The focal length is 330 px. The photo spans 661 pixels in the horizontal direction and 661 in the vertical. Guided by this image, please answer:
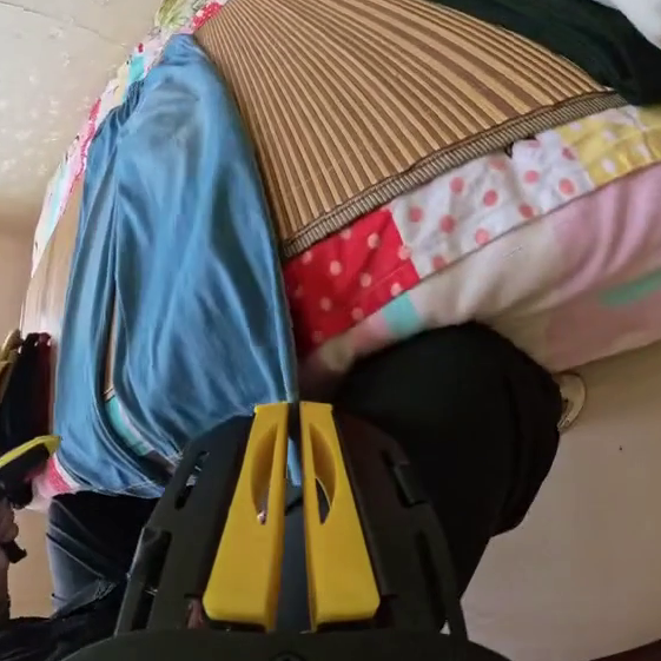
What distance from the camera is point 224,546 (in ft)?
0.192

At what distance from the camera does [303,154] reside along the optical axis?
0.234 m

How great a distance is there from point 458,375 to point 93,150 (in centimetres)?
89.4

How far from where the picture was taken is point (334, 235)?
0.657ft

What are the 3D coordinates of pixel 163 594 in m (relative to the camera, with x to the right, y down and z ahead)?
(-0.033, 0.051, 0.045)

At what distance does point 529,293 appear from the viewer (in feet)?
0.554

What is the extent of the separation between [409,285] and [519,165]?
0.092 meters

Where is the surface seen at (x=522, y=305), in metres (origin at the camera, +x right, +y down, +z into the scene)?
(0.109, -0.019, 0.177)

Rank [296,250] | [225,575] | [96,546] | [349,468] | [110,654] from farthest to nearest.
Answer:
[96,546], [296,250], [349,468], [225,575], [110,654]

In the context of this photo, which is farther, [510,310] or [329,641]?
[510,310]

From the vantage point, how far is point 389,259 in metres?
0.187

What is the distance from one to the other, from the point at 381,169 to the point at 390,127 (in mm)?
36

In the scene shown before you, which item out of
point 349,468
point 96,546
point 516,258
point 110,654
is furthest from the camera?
point 96,546

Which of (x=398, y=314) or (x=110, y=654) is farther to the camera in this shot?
(x=398, y=314)

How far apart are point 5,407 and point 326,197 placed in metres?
0.694

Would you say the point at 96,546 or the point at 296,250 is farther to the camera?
the point at 96,546

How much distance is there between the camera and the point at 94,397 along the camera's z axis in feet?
1.060

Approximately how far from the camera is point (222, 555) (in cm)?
5.6

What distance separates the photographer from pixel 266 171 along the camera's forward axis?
0.251 metres

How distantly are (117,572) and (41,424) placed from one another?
34.4 centimetres

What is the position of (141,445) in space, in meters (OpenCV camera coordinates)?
(-0.203, 0.116, 0.301)

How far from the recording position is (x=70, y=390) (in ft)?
1.302

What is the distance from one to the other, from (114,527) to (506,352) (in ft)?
2.195
